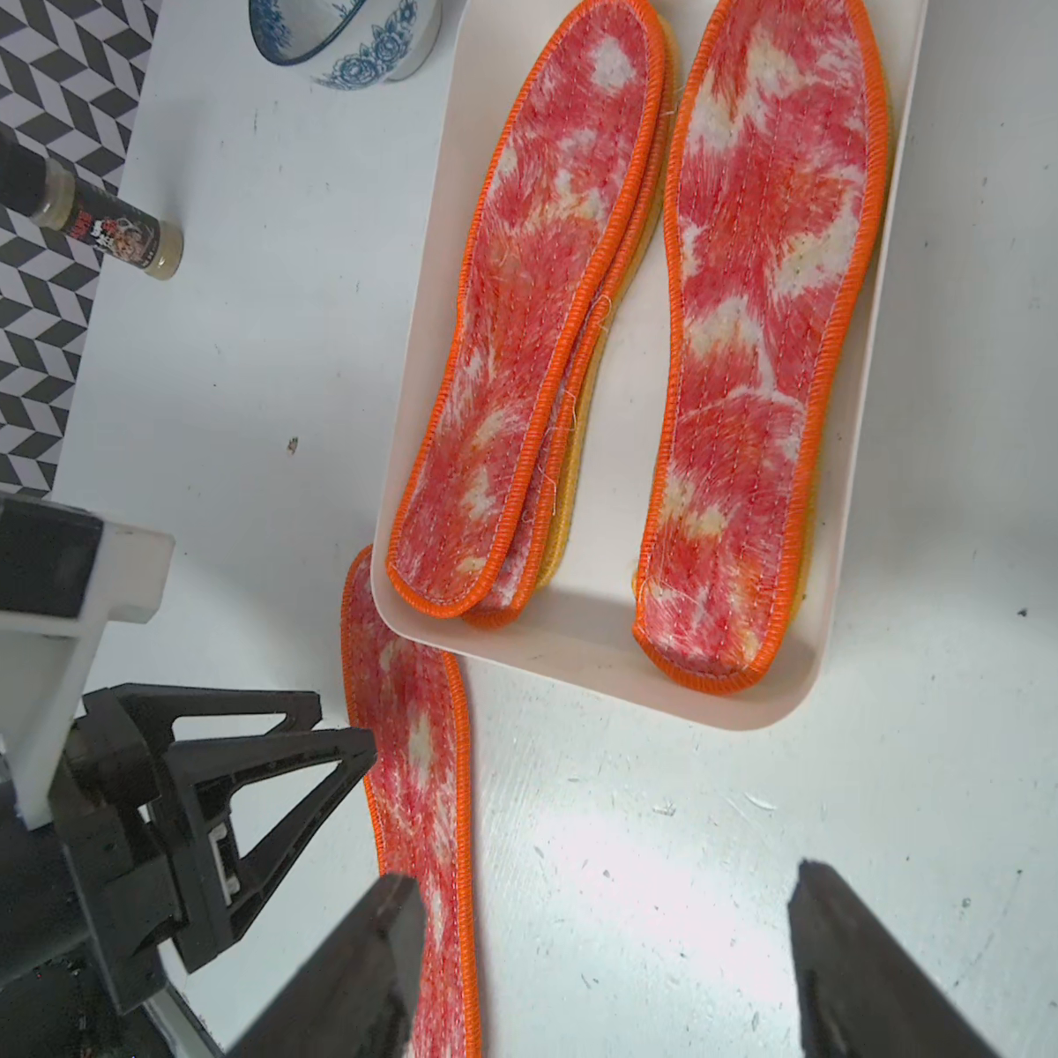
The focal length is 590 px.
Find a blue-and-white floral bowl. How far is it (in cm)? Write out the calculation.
Pixel: (353, 41)
Opposite edges: (256, 44), (433, 44)
Apparent size = 433 - 256 = 177 px
Real size ≈ 9.3 cm
Distance from the camera = focal length × real size / apparent size = 590 × 9.3 / 177 = 31.0 cm
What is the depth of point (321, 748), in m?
0.25
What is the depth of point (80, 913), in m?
0.19
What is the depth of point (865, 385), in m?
0.19
